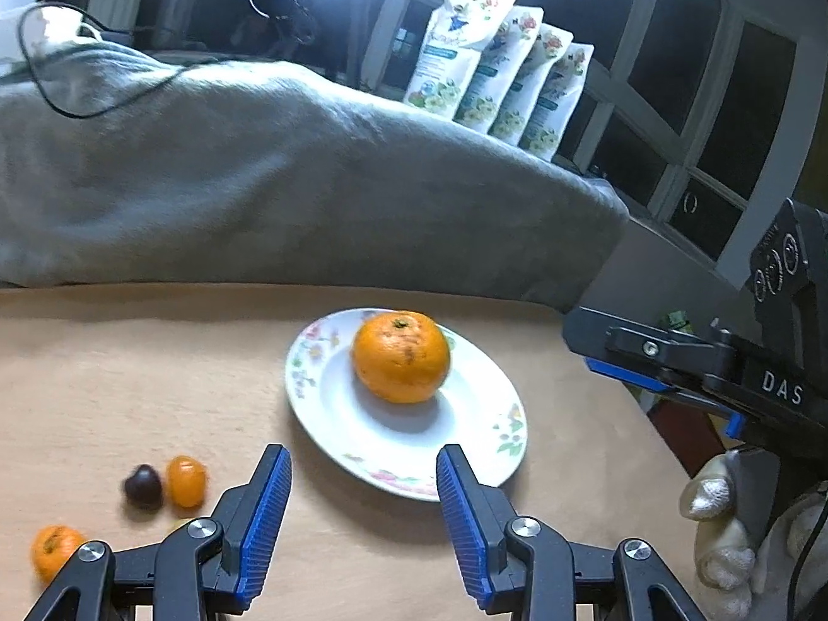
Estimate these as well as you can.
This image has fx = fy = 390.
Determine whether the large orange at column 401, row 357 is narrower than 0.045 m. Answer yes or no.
No.
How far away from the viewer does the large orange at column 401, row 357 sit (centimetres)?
The large orange at column 401, row 357 sits about 25.7 cm away.
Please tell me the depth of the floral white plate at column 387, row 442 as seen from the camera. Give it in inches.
Looks like 10.3 in.
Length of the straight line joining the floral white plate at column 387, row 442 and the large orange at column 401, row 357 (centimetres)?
Around 6.0 cm.
